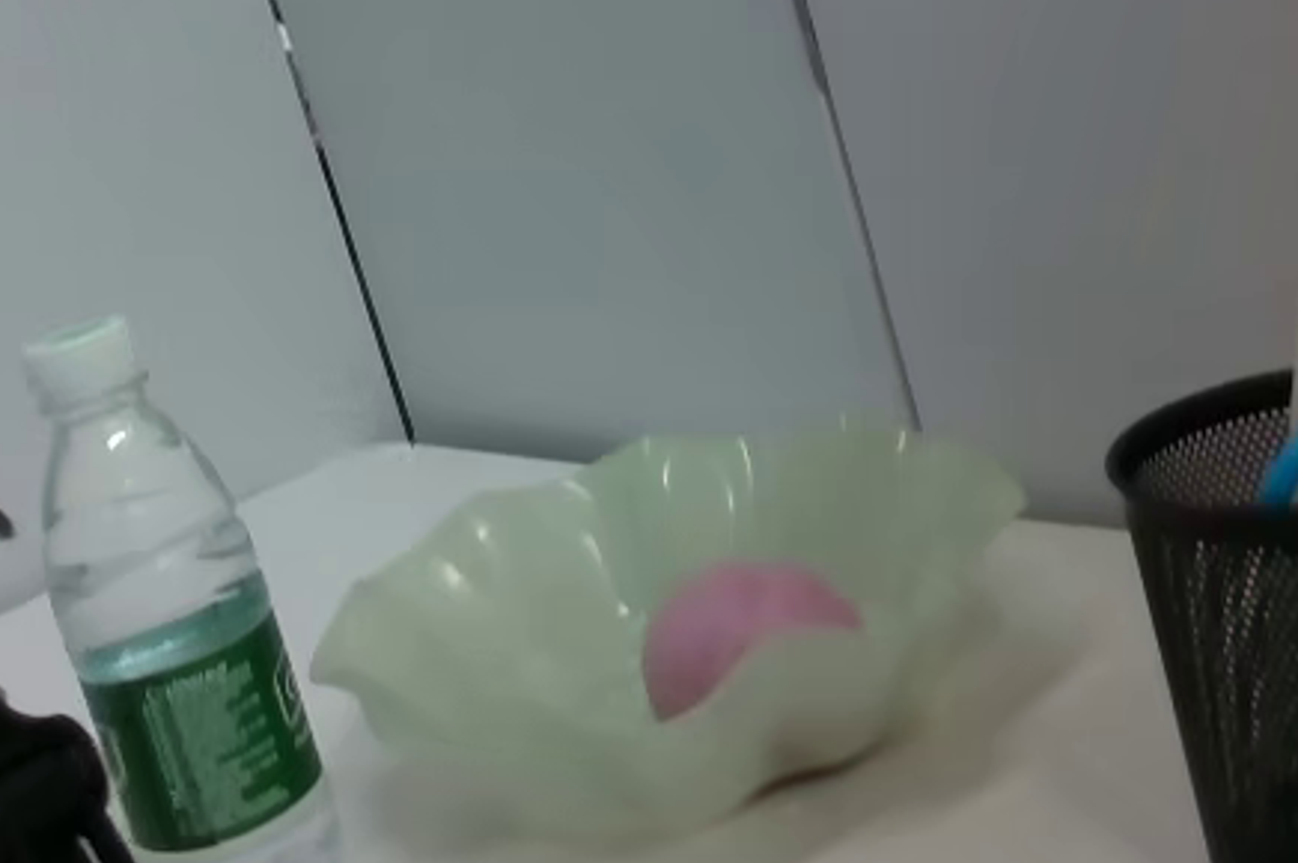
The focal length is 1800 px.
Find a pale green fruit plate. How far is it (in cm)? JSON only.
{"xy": [483, 653], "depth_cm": 60.4}
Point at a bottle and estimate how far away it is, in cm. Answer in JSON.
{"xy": [159, 593], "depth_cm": 50.7}
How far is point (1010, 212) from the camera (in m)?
0.608
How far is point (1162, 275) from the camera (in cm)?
56.6
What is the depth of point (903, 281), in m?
0.660
